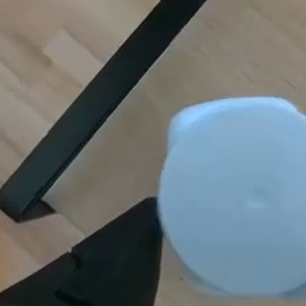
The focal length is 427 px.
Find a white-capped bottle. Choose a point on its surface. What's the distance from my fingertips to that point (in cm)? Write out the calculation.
Where the fingertips would meet: at (249, 213), depth ≈ 10.9 cm
White-capped bottle: at (253, 207), depth ≈ 8.1 cm
Forward = object depth − fingertip depth = 8.1 − 10.9 = -2.8 cm
Right of the fingertips ≈ -0.2 cm
Down from the fingertips ≈ -0.6 cm
Straight-line distance = √(forward² + right² + down²) = √((-2.8)² + (-0.2)² + (-0.6)²) = 2.9 cm
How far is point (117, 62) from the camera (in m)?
0.14
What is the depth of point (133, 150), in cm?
16.9
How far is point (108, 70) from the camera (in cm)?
13.9
